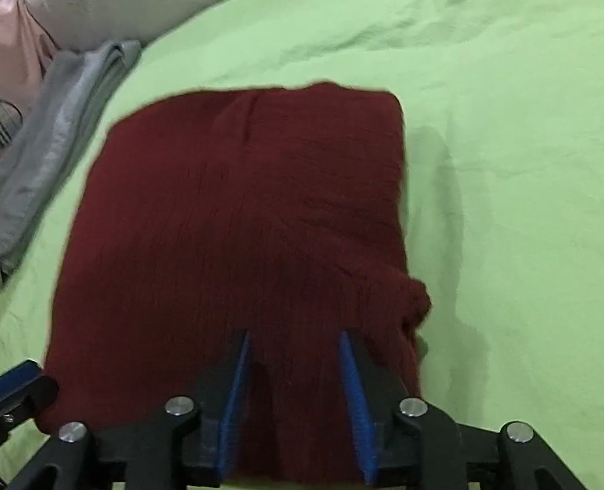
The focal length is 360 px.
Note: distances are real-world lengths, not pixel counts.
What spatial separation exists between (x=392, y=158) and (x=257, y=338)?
11.1cm

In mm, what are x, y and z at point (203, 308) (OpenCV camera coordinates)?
(-43, 27, 152)

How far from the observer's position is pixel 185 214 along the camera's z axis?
177 millimetres

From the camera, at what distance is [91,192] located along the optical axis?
227mm

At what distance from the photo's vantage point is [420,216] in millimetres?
189

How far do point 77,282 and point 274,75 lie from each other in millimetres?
266

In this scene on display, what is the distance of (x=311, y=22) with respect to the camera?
34.6 cm

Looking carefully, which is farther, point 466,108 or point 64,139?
point 64,139

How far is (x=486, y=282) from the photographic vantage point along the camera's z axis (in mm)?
148

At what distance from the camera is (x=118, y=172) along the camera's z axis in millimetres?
220

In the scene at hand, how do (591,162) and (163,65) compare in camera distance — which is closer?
(591,162)

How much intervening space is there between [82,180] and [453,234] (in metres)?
0.48

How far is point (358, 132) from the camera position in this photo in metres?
0.19

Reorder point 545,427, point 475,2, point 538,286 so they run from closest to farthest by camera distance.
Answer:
point 545,427, point 538,286, point 475,2

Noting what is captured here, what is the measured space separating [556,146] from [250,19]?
1.347ft

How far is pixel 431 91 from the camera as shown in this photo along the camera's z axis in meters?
0.24

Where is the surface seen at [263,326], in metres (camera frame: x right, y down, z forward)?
(-0.016, 0.033, 0.142)

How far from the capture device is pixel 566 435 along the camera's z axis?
9.2cm

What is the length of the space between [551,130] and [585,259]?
0.09m

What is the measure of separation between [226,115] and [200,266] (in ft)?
0.44

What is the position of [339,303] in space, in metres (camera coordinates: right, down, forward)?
(0.014, 0.022, 0.135)

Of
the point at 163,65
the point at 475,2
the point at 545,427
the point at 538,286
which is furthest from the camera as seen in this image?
the point at 163,65

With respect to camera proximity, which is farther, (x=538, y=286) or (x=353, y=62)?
(x=353, y=62)
